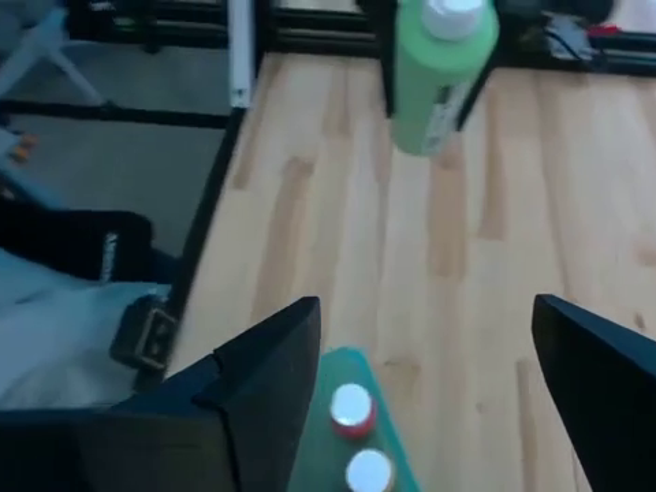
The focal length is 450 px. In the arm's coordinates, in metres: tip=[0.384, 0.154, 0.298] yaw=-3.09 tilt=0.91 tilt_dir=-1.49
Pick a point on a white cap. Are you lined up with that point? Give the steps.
White cap: at (368, 470)
Spot straight below the gripper: (420, 455)
Offset right in the picture ≈ -0.034 m
Offset up in the picture ≈ -0.018 m
Picture right, in the arm's axes = (cos(yaw), sin(yaw)) = (cos(-3.09), sin(-3.09)) = (-0.999, -0.052)
Picture up, in the arm's axes = (-sin(yaw), cos(yaw)) = (0.052, -0.999)
Move = offset right * picture right + offset up * picture up = -0.034 * (-0.999, -0.052) + (-0.018) * (0.052, -0.999) = (0.033, 0.020) m
Goal = tip + move = (0.384, 0.154) + (0.033, 0.020) = (0.417, 0.174) m
Length of the move = sqrt(0.033^2 + 0.020^2) = 0.039 m
Lined up (within 0.02 m)? 0.039 >= 0.02, so no
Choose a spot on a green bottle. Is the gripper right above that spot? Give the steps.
Green bottle: at (447, 28)
Spot straight below the gripper: (420, 455)
Offset right in the picture ≈ 0.011 m
Offset up in the picture ≈ 0.145 m
Picture right, in the arm's axes = (cos(yaw), sin(yaw)) = (cos(-3.09), sin(-3.09)) = (-0.999, -0.052)
Picture up, in the arm's axes = (-sin(yaw), cos(yaw)) = (0.052, -0.999)
Move = offset right * picture right + offset up * picture up = 0.011 * (-0.999, -0.052) + 0.145 * (0.052, -0.999) = (-0.003, -0.145) m
Goal = tip + move = (0.384, 0.154) + (-0.003, -0.145) = (0.381, 0.009) m
Length of the move = sqrt((-0.003)^2 + (-0.145)^2) = 0.145 m
Lined up (within 0.02 m)? 0.145 >= 0.02, so no
